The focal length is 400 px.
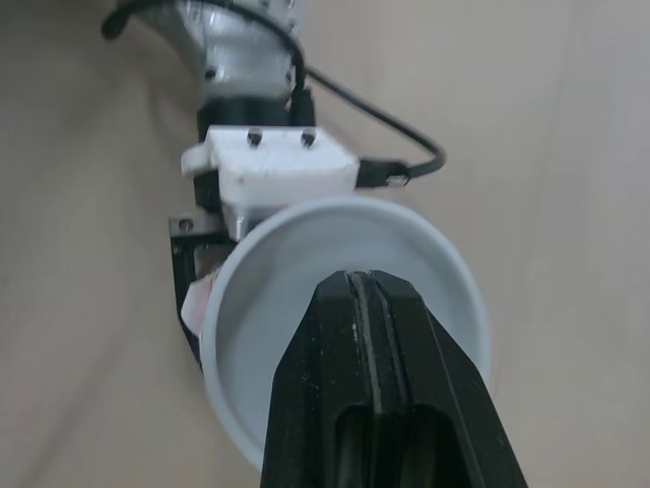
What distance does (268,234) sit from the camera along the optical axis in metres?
0.095

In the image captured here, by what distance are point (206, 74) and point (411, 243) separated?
142mm

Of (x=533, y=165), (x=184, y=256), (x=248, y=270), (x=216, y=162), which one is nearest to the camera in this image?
(x=248, y=270)

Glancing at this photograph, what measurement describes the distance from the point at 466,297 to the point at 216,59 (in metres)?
0.159

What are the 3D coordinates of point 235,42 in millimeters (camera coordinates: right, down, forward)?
(-43, -96, 188)

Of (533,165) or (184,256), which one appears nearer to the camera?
(184,256)

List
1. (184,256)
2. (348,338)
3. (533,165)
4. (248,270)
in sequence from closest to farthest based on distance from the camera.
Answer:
1. (348,338)
2. (248,270)
3. (184,256)
4. (533,165)

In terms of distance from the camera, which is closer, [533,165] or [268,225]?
[268,225]

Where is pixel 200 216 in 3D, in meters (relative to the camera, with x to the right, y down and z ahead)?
(-0.060, -0.014, 0.192)

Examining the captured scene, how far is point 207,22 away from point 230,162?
0.094 metres

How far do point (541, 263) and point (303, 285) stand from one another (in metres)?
0.285

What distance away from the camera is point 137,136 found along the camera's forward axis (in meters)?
0.231

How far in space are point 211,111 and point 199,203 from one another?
4.6cm

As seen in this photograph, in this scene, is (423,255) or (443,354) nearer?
(443,354)

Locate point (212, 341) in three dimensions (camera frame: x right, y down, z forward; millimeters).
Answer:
(-23, 20, 83)

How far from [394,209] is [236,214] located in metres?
0.061

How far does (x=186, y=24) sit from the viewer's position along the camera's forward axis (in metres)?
0.187

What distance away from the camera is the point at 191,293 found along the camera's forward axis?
6.50 inches

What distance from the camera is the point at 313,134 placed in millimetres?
158

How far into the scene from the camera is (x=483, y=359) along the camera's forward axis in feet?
0.314

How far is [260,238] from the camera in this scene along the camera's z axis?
0.308ft

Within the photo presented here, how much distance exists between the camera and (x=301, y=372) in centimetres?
6.4

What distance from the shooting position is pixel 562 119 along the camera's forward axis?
0.361m
